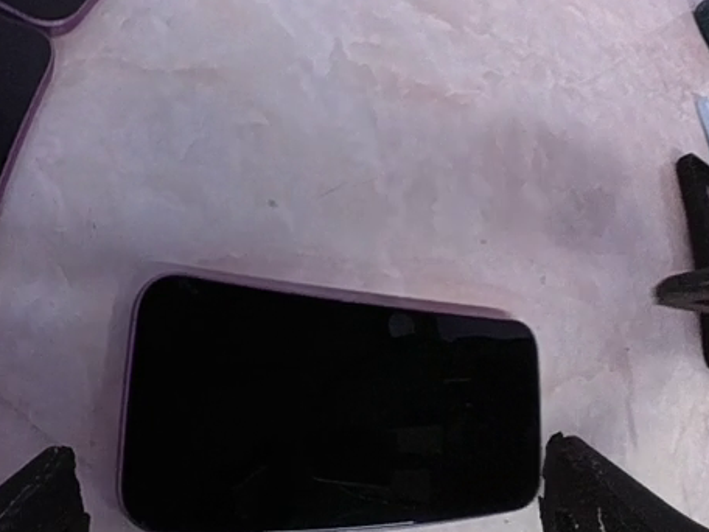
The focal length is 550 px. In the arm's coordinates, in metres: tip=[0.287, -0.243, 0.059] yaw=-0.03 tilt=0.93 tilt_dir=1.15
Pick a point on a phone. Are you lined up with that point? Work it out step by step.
Phone: at (291, 409)
Where the gripper would land if it went straight down: (230, 460)
Error right in the image ≈ 0.017 m
Error up in the image ≈ 0.015 m
Image right, in the arm's axes = (cos(yaw), sin(yaw)) = (cos(-0.03), sin(-0.03)) = (1.000, -0.030)
Image up, in the arm's axes = (-sin(yaw), cos(yaw)) = (0.030, 1.000)
Move = error right · image right + error up · image up = 0.017 · (1.000, -0.030) + 0.015 · (0.030, 1.000) = (0.017, 0.014) m
Target = tip + move = (0.287, -0.243) + (0.017, 0.014) = (0.304, -0.229) m
Length of the move = √(0.017² + 0.014²) = 0.022 m
Lined up (within 0.02 m)? 0.022 ≥ 0.02, so no
